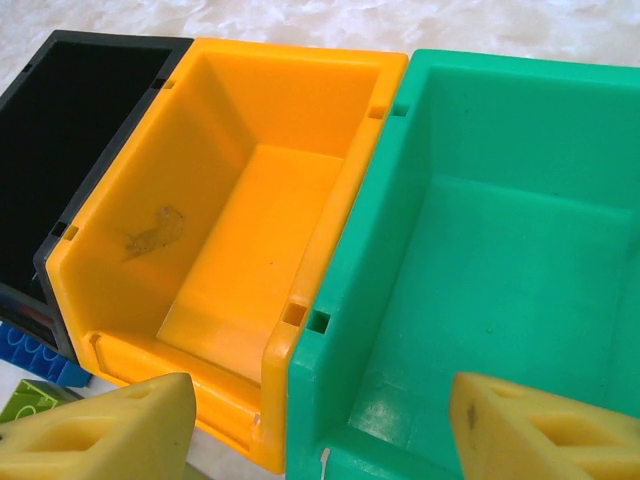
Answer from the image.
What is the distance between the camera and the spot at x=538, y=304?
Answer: 18.5 cm.
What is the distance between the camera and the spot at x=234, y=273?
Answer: 23.3 cm.
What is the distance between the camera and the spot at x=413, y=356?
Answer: 18.8 cm.
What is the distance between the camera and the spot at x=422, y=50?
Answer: 16.7 cm.
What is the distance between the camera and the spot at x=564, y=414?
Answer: 7.0 cm.
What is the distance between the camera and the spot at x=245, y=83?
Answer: 21.4 cm.
